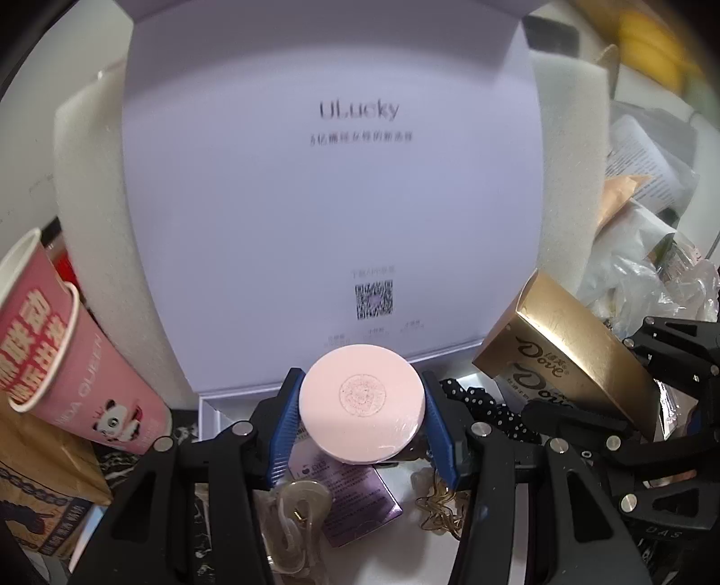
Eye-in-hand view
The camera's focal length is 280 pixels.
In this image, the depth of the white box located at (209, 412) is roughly 5.7 inches.
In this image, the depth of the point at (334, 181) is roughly 4.3 inches.
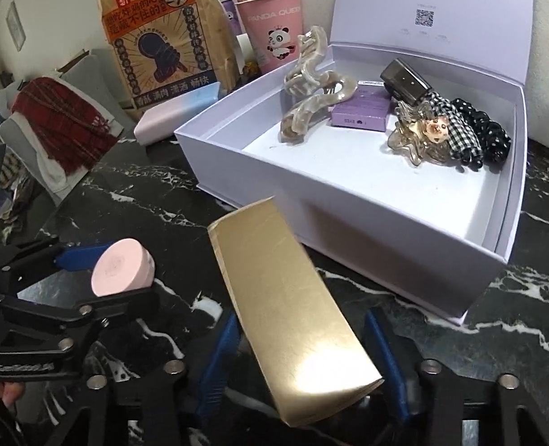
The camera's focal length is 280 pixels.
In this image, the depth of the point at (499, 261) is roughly 3.0 inches.
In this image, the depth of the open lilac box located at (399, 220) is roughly 4.0 inches.
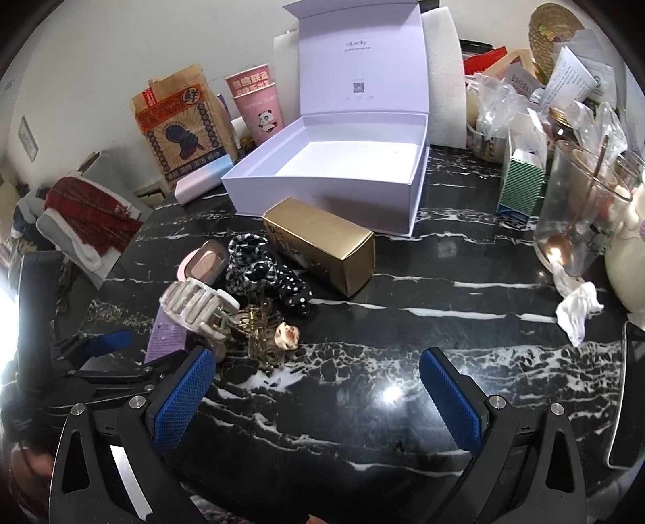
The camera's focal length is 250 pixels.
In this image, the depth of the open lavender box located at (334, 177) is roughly 8.4 inches.
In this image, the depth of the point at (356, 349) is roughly 6.8 inches.
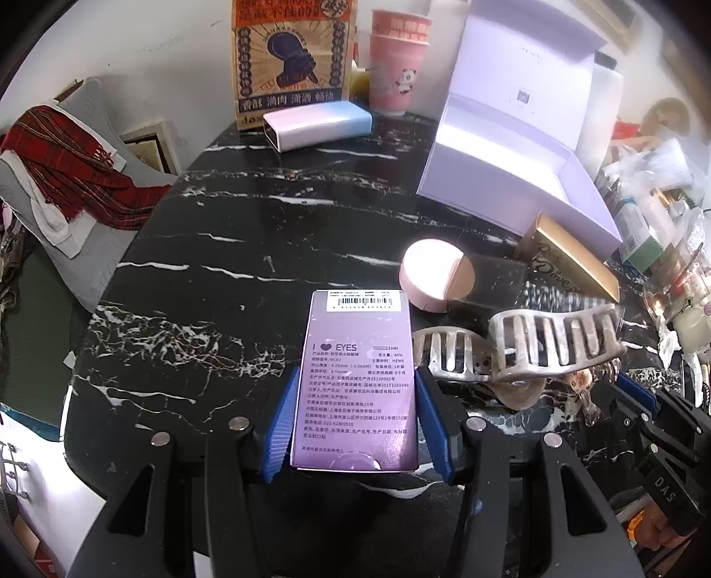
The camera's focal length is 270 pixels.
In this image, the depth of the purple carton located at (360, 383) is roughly 4.4 inches.
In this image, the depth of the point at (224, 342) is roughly 6.2 inches.
